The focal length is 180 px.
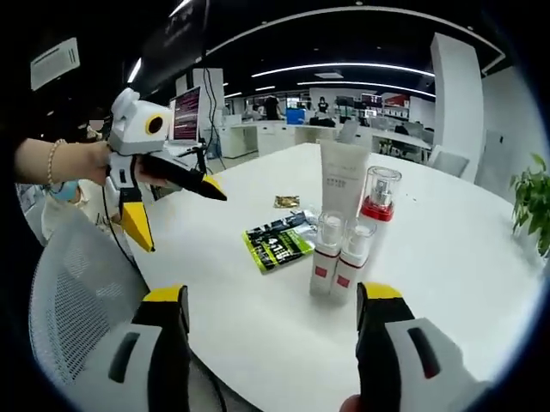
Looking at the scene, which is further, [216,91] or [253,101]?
[253,101]

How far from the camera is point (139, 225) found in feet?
0.414

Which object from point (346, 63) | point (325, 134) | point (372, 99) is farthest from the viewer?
point (372, 99)

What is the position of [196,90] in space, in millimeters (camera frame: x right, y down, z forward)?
(-304, -463, 569)

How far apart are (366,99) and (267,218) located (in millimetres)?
5469

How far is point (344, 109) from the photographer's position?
4682mm

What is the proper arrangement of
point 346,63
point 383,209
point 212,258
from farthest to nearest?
point 346,63 > point 212,258 > point 383,209

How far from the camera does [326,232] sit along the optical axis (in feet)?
0.593

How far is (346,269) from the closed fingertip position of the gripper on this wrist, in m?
0.085

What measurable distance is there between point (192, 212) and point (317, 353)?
1.419 ft

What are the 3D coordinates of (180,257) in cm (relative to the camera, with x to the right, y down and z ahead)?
(-17.9, 9.7, 30.8)

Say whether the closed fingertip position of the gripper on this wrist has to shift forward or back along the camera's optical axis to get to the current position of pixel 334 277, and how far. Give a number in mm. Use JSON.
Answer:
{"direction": "forward", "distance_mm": 68}

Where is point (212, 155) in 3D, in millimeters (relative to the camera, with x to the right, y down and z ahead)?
(-1394, -1183, 3948)

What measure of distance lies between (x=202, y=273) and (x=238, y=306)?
0.094m

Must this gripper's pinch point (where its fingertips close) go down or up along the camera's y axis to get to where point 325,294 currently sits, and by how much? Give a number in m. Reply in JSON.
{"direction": "down", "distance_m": 0.064}

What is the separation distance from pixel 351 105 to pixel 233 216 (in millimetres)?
5767

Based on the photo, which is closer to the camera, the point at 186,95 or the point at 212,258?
the point at 212,258

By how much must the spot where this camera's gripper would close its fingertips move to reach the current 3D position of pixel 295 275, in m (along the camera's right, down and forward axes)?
(0.023, 0.051, 0.139)

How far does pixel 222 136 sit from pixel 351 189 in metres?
3.939

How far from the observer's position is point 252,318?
20.3 cm

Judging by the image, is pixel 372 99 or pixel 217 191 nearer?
pixel 217 191

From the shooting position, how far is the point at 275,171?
0.701 m

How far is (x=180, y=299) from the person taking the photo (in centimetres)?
8.3

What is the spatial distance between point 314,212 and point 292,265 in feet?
0.568

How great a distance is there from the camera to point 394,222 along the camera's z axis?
357mm

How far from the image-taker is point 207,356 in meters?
0.151

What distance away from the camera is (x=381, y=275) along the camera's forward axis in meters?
0.240
